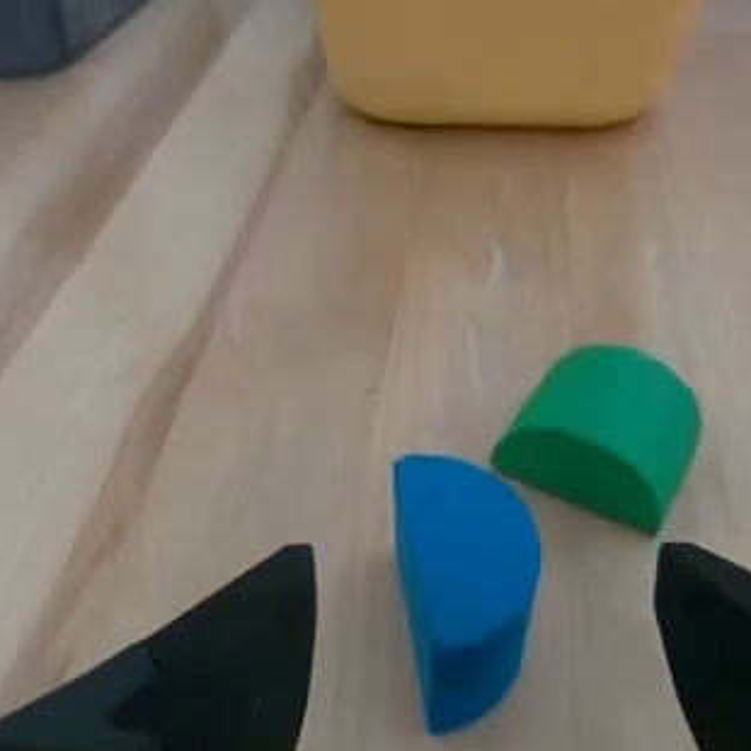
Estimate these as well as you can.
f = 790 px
The true width of the green block located at column 602, row 439 is 1.4 in.
The direct distance between the green block located at column 602, row 439 and the blue block located at column 466, row 536 works out to 1.7 in.
The scene depth at the green block located at column 602, row 439 is 6.0 in.
The distance from the camera to the blue block located at column 466, row 536 is 4.9 in.
